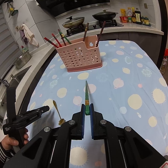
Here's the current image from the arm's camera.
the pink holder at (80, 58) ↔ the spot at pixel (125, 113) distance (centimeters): 28
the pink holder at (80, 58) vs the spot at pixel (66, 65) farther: spot at pixel (66, 65)
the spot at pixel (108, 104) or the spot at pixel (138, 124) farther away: spot at pixel (108, 104)
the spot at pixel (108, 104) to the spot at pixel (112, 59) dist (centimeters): 24
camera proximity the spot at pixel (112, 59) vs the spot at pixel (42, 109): spot at pixel (42, 109)
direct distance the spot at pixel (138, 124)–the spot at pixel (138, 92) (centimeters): 11
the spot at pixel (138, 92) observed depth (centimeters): 23
